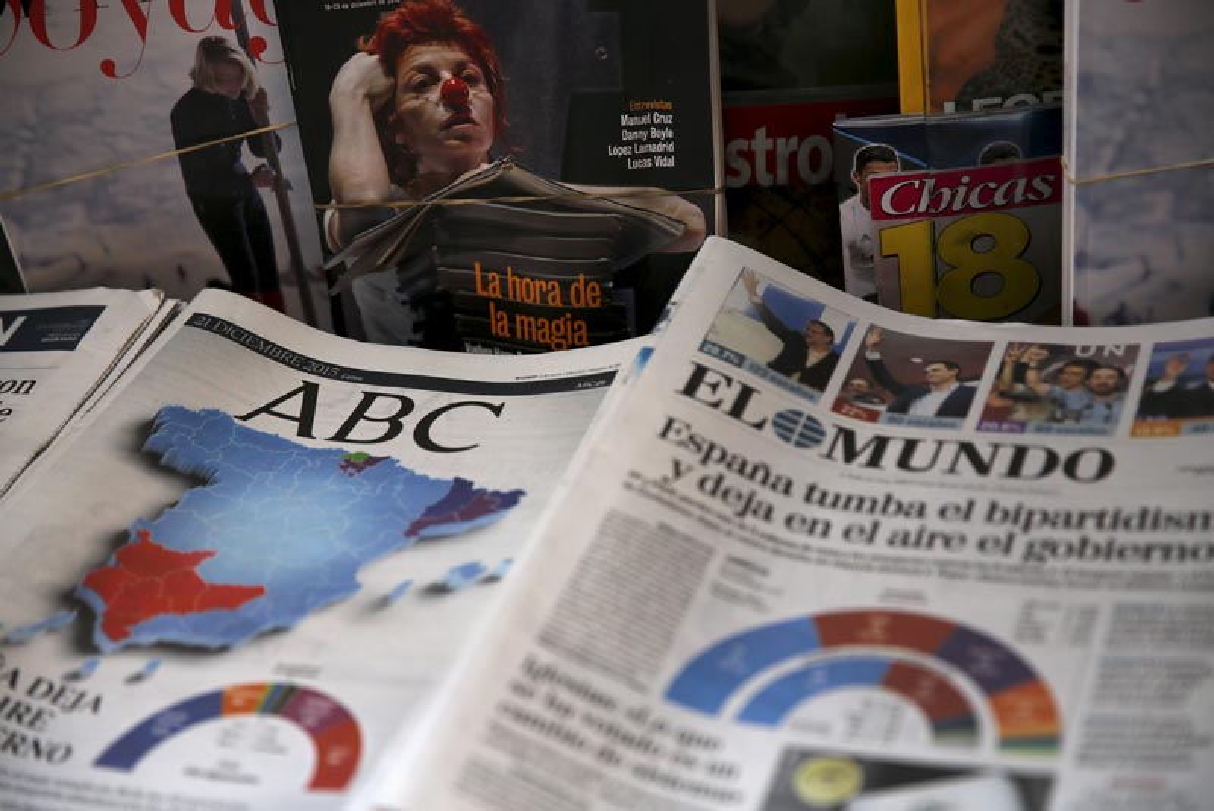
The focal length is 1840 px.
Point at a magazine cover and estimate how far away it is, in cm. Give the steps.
Position in the image: (953, 213)
Edges: (838, 176), (1059, 246)
Span in the image = √((1059 - 838)² + (246 - 176)²) = 232 px
True span ≈ 13.0 cm
Depth = focal length · true span / span in the image = 1840 · 13.0 / 232 = 103.1 cm
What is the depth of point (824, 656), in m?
0.831
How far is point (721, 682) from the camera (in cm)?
82.5
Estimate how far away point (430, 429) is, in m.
1.009
